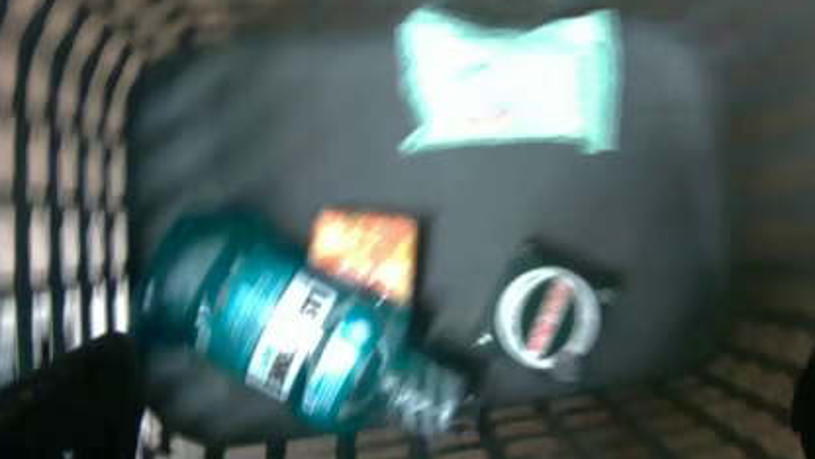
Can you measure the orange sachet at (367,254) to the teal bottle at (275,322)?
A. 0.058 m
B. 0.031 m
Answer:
A.
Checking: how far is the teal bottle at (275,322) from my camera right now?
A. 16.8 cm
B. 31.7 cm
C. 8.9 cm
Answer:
B.
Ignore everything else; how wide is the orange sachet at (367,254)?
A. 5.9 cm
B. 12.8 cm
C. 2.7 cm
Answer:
A.
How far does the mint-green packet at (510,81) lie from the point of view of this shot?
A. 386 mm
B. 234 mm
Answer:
A.
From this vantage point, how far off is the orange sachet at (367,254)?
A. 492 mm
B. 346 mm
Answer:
B.
